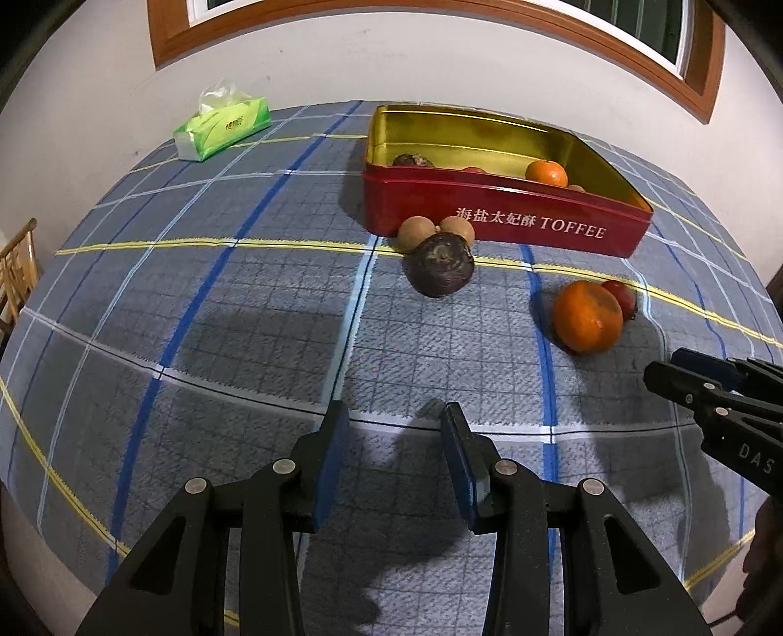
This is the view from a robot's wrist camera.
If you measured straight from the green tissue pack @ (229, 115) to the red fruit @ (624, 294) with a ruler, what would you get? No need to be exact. 19 inches
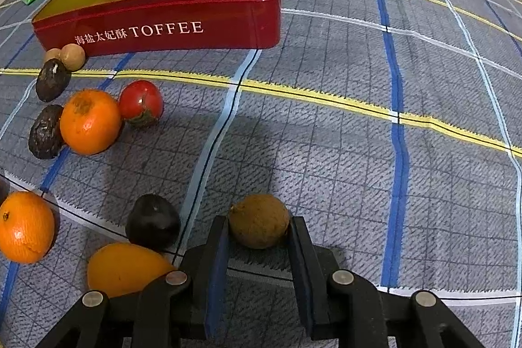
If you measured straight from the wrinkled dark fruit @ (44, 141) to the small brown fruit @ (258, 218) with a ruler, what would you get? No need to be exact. 6 inches
